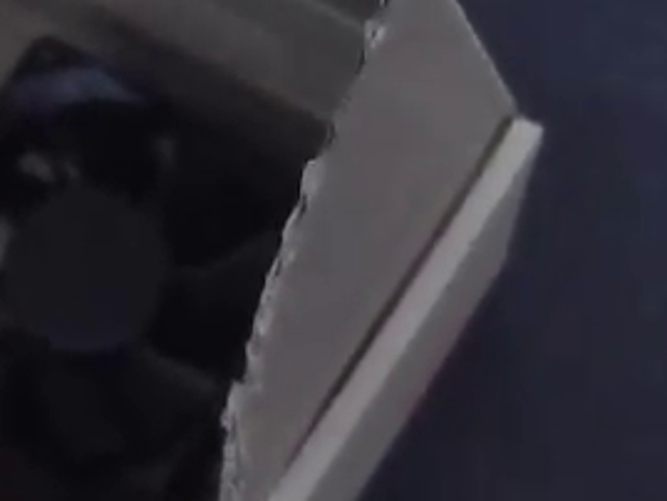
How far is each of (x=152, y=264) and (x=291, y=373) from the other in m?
0.134

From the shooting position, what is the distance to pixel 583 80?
1.251 ft

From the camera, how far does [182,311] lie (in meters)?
0.333

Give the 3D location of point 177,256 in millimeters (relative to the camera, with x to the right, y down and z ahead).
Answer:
(-39, 2, 340)

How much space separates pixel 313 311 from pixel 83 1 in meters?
0.195

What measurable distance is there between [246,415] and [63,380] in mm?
159

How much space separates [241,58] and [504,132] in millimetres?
92

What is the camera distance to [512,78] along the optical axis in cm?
38.2

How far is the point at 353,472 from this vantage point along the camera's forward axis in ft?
1.005

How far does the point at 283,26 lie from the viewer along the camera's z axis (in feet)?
1.008

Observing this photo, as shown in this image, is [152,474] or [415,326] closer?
[415,326]

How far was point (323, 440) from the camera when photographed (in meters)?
0.258

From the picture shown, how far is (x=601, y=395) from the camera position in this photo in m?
0.349

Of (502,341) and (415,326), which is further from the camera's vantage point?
(502,341)

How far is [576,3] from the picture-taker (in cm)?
39.1

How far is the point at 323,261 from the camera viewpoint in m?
0.188

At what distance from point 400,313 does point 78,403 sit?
0.106 metres

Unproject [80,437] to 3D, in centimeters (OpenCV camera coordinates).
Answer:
(-6.2, 4.6, 33.1)

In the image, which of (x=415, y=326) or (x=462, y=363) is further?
(x=462, y=363)

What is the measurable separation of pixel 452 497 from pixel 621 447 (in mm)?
46

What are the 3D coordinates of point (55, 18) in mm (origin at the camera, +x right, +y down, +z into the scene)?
(-80, -67, 387)
